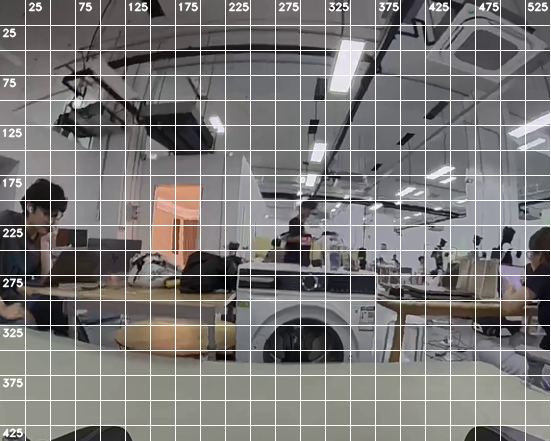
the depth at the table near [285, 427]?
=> Looking through the camera, the table near [285, 427] is about 0.43 m away.
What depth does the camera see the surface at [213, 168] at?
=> Along the camera's viewing axis, the surface at [213, 168] is 6.24 m out.
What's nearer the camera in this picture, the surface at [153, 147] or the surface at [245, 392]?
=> Comparing the surface at [153, 147] with the surface at [245, 392], the nearer to the camera is the surface at [245, 392].
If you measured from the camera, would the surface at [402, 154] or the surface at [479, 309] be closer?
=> Looking at the surface at [402, 154] and the surface at [479, 309], what sits nearer the lens is the surface at [479, 309].
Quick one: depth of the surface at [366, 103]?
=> The distance between the camera and the surface at [366, 103] comes out to 7.03 m.
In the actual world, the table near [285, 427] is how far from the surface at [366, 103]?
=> The estimated distance from the surface at [366, 103] to the table near [285, 427] is 7.80 m.
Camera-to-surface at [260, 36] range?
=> The surface at [260, 36] lies at roughly 4.41 m from the camera.
